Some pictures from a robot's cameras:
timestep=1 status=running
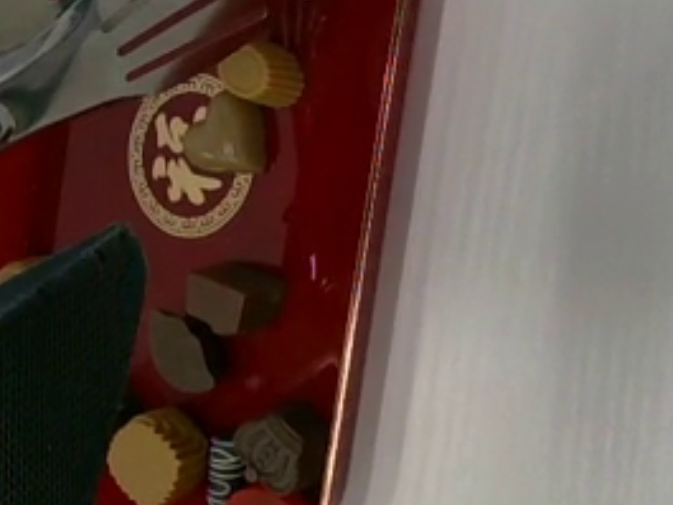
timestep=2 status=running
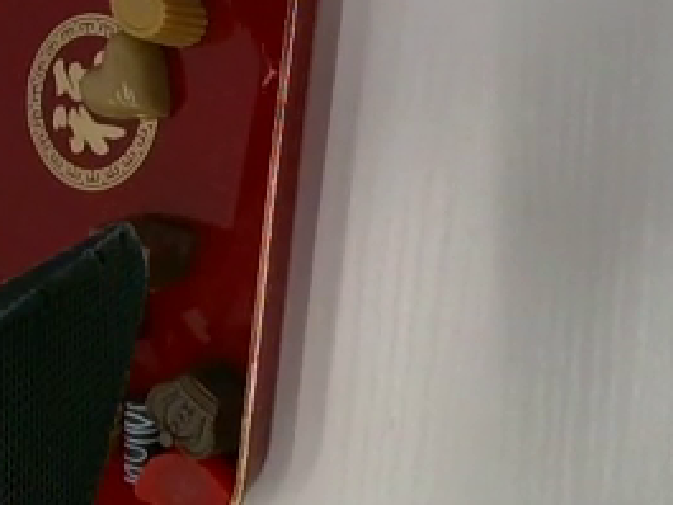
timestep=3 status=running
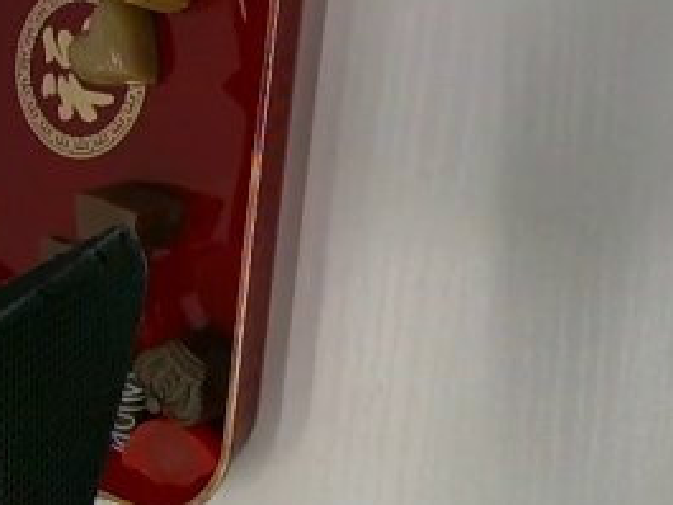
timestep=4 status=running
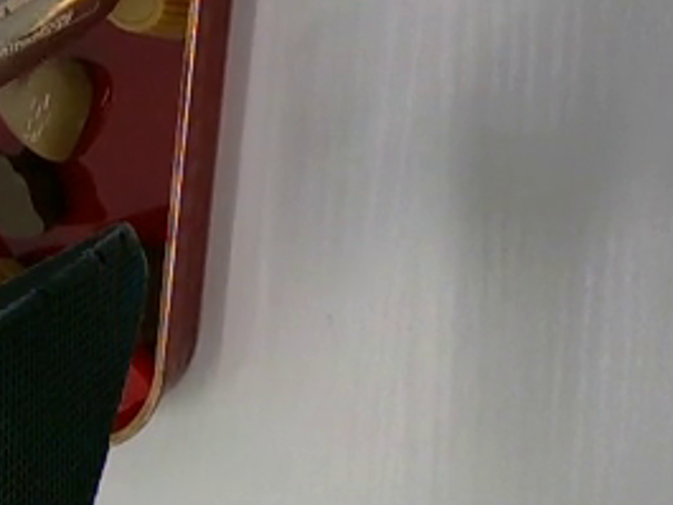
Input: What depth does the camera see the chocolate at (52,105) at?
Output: around 27.2 cm
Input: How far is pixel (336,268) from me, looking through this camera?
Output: around 24.5 cm
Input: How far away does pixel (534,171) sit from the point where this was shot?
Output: around 21.2 cm
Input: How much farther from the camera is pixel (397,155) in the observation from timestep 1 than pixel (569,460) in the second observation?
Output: 4.7 cm
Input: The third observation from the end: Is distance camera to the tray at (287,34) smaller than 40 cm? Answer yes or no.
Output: yes
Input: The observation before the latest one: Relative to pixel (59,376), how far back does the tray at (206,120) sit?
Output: around 16.4 cm
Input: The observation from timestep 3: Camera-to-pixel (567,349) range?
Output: around 24.3 cm
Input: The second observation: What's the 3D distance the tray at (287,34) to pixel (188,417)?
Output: around 11.0 cm
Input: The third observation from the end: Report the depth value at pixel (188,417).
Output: around 28.9 cm
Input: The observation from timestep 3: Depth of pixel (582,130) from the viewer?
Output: around 23.3 cm
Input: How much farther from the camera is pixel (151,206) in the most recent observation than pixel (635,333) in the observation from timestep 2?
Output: 3.7 cm
